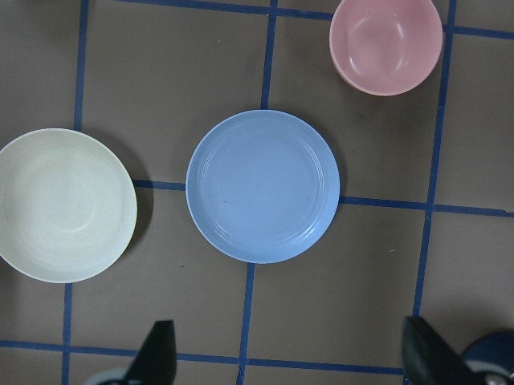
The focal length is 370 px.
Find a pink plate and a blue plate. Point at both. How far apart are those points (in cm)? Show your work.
Pink plate: at (386, 42), depth: about 48.8 cm
Blue plate: at (263, 178), depth: about 50.5 cm
Difference across the image: about 24.0 cm
Depth difference = 50.5 - 48.8 = 1.7 cm
Distance = sqrt(difference across the image^2 + depth difference^2) = sqrt(24.0^2 + 1.7^2) = 24.1 cm
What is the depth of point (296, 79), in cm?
50.0
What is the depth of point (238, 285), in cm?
52.1
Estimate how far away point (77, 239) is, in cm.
50.3
